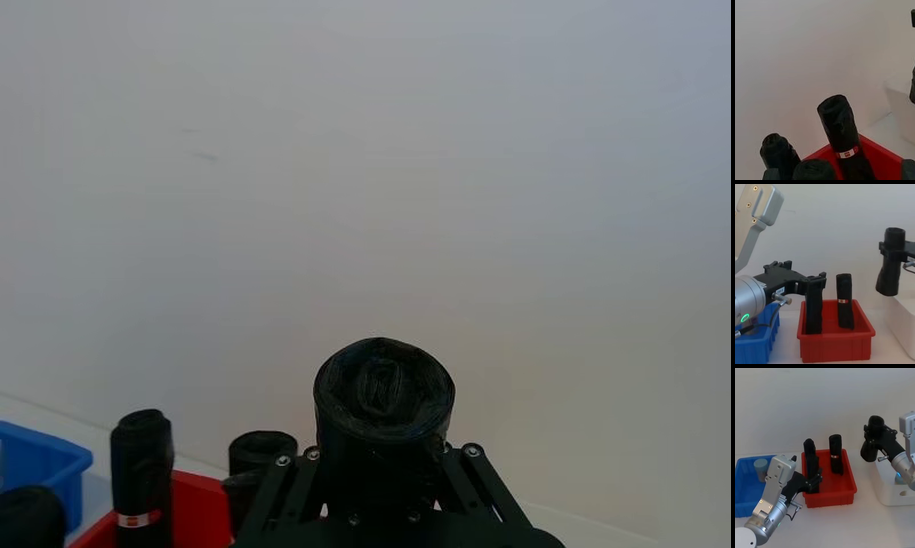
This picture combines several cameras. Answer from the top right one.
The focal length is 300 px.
> So how much further back is the point at (907, 46) than the point at (845, 145), then? Measure in cm.
24.0 cm
> Which one's nearer, the point at (786, 22) or the point at (828, 111)?
the point at (828, 111)
> How far from the camera would you say the point at (859, 78) is? Measure in cm.
60.7 cm
> I want to know how far the point at (859, 78) is from the point at (786, 22). Measure in cm.
19.2 cm
